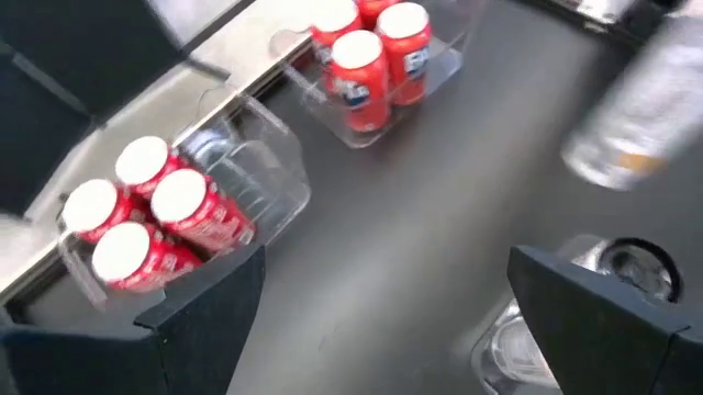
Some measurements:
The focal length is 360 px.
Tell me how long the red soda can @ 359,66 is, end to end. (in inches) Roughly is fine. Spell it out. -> Five inches.
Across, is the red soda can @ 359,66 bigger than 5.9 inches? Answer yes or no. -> No.
